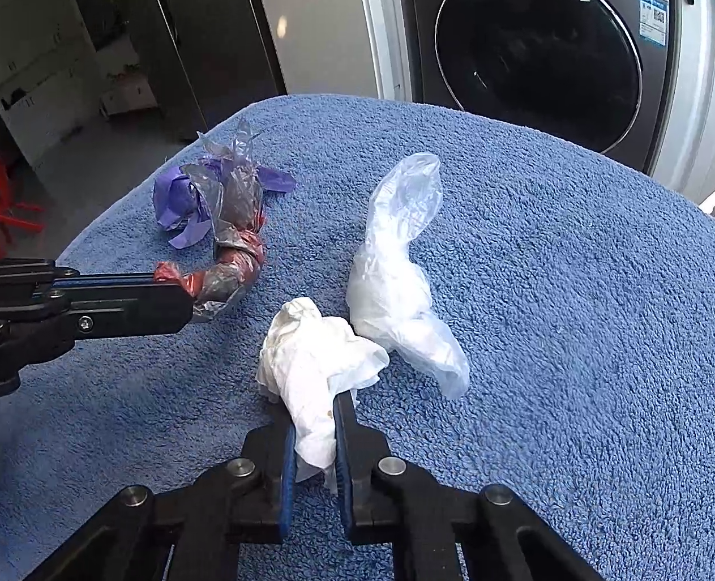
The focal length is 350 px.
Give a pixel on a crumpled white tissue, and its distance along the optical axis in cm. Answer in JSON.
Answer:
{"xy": [313, 358], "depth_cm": 11.0}

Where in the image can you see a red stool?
[8,205]

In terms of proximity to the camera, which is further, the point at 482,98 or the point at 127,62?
the point at 127,62

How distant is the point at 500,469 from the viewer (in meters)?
0.11

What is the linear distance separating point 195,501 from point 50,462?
0.15 m

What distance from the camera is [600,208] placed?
0.607 feet

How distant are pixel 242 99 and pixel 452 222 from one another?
1.22 metres

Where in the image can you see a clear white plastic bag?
[393, 268]

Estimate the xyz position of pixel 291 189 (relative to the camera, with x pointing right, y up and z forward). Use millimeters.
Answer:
(-43, 69, 228)

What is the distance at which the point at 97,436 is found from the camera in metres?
0.12

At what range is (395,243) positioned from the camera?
14.5cm

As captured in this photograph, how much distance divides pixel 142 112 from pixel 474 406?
9.894 feet

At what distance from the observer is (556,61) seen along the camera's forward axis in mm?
521

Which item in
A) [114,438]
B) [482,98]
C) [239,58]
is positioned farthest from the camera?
[239,58]

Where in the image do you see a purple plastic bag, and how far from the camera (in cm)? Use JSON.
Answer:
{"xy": [183, 200], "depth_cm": 19.6}

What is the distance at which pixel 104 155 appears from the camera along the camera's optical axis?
6.270ft

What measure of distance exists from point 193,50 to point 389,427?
4.789 feet

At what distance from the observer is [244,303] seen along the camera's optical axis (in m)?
0.17

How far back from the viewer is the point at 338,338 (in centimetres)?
11.8

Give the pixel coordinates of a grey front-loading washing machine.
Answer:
(540, 30)

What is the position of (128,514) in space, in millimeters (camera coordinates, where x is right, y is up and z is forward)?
(-47, -47, 50)

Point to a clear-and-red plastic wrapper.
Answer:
(234, 262)

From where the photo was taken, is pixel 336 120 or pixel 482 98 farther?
pixel 482 98
